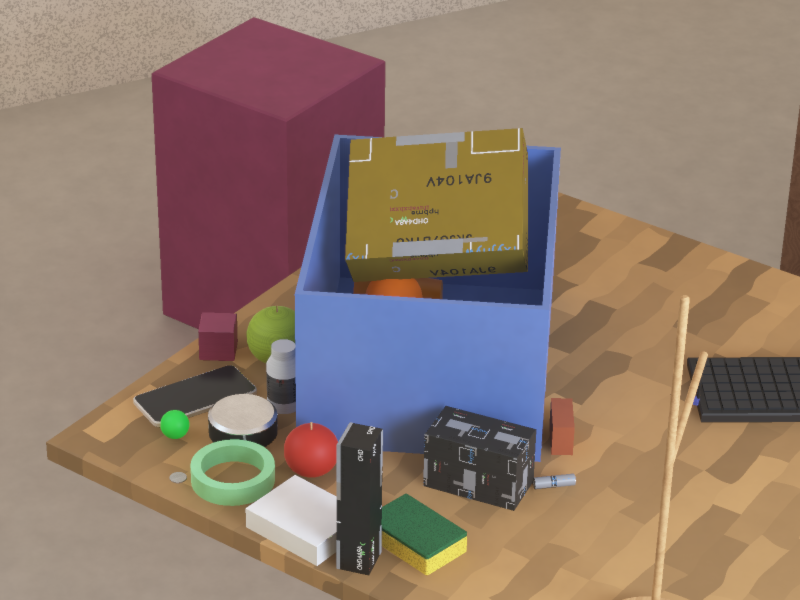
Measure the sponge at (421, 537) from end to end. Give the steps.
Actual size ≈ 10.1 cm
Edges: (382, 512), (454, 558)
Size in pixels = sqrt((454 - 382)^2 + (558 - 512)^2) = 85 px
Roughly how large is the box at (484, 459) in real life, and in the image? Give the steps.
Actual size ≈ 13.5 cm
Edges: (424, 443), (533, 472)
Size in pixels = sqrt((533 - 424)^2 + (472 - 443)^2) = 113 px
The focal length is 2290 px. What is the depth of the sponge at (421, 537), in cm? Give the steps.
Distance = focal length * actual size / size in pixels = 2290 * 10.1 / 85 = 272.1 cm
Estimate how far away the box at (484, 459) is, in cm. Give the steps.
Distance = focal length * actual size / size in pixels = 2290 * 13.5 / 113 = 273.6 cm
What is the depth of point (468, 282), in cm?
312.4
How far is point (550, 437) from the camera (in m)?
2.826
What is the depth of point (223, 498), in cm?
270.2
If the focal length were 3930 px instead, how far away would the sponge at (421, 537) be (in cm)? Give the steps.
Distance = focal length * actual size / size in pixels = 3930 * 10.1 / 85 = 467.0 cm
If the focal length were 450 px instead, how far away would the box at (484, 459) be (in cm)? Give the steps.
Distance = focal length * actual size / size in pixels = 450 * 13.5 / 113 = 53.8 cm
